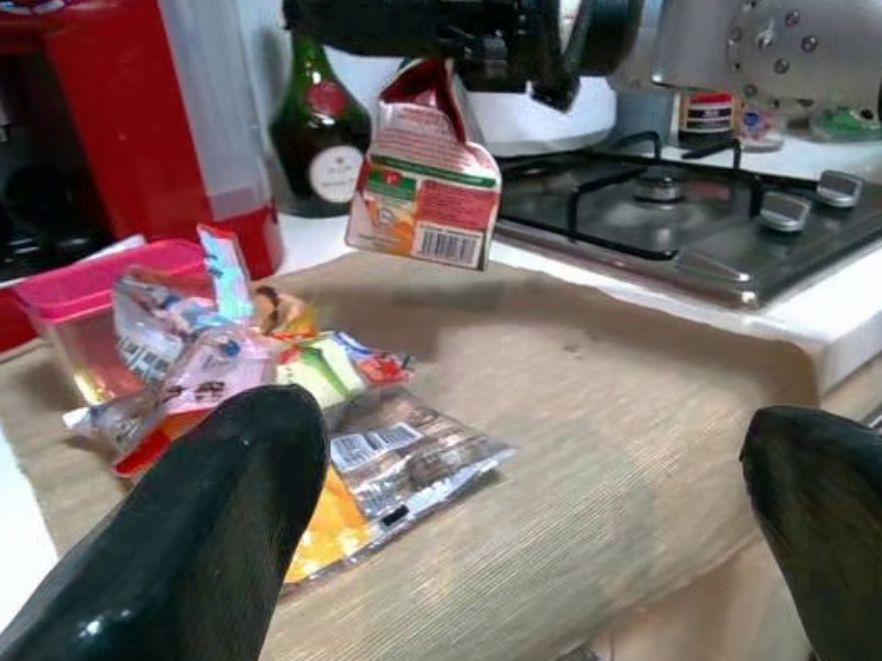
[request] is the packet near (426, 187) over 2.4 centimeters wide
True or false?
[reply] True
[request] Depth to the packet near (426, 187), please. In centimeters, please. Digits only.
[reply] 28.7
